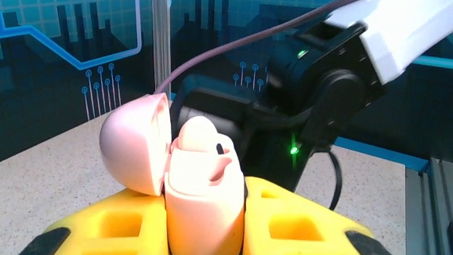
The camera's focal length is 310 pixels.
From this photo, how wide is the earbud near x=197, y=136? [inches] 0.5 in
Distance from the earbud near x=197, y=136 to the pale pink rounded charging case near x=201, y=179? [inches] 0.7 in
